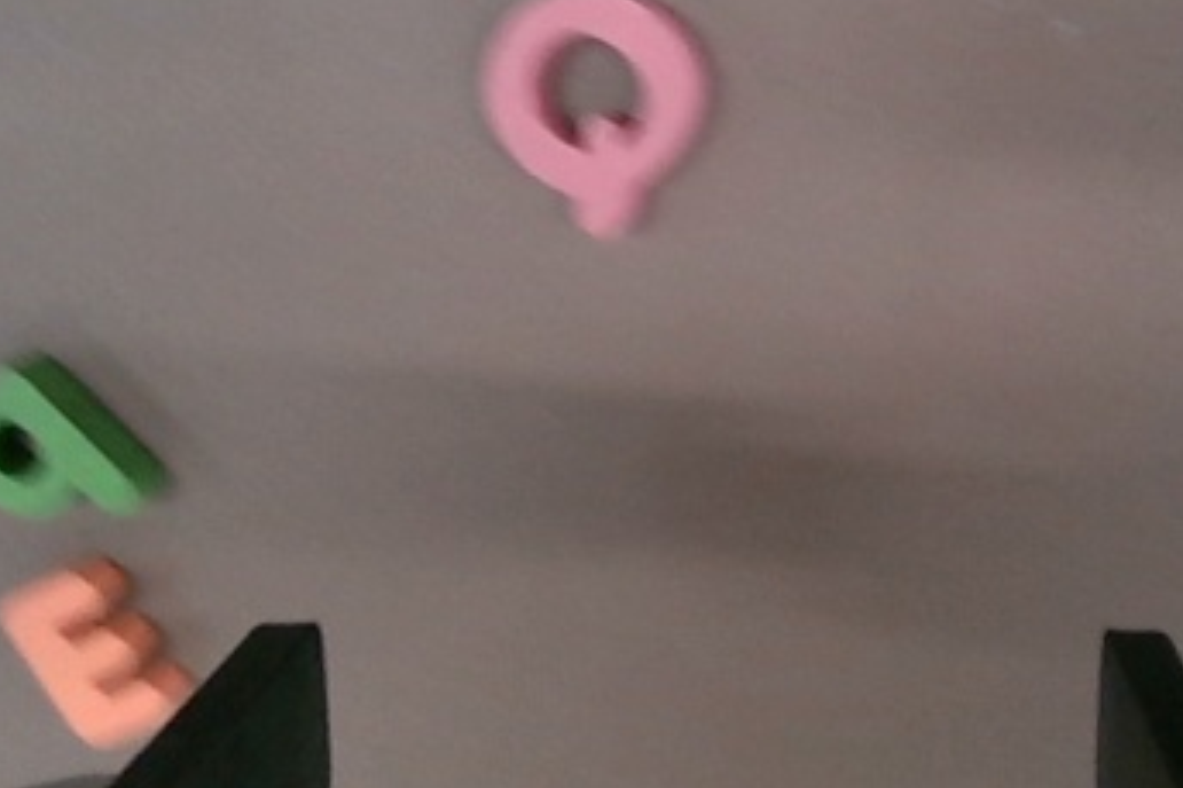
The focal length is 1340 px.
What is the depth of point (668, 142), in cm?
20.8
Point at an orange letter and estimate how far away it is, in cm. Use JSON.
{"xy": [87, 641], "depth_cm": 24.1}
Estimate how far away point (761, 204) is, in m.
0.22
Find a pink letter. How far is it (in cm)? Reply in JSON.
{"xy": [596, 101], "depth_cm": 21.6}
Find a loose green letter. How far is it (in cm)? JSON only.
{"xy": [53, 438], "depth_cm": 23.0}
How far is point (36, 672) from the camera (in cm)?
25.1
